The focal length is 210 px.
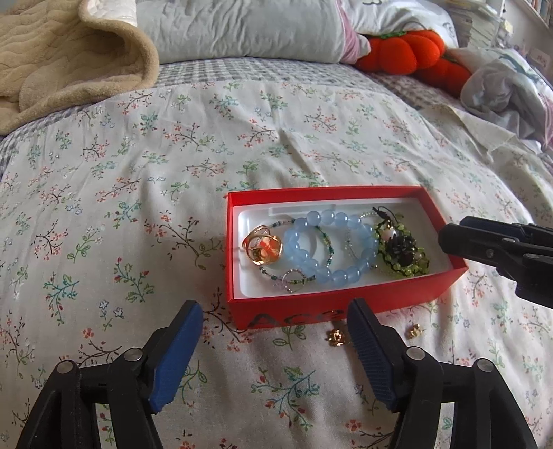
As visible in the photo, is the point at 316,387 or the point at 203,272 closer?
the point at 316,387

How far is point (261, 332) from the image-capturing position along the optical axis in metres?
0.183

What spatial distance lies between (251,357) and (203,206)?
0.513 feet

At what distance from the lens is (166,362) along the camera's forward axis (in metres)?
0.070

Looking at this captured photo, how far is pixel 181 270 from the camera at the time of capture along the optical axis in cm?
20.6

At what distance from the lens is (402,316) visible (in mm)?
187

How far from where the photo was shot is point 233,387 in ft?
0.498

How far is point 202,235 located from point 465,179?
401 mm

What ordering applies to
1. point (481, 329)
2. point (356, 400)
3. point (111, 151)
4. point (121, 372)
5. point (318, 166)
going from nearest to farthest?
point (121, 372) < point (356, 400) < point (481, 329) < point (318, 166) < point (111, 151)

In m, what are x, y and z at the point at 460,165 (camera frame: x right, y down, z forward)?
(0.329, -0.120, 0.358)

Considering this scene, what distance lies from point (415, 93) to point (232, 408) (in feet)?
2.491

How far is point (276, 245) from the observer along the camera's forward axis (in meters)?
0.184

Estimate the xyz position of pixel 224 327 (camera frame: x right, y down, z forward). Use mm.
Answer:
(-40, 72, 180)

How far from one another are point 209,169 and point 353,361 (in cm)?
26.6

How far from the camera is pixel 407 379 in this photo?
61 mm

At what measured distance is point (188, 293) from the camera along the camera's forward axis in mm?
194

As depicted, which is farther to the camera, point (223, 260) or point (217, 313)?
point (223, 260)
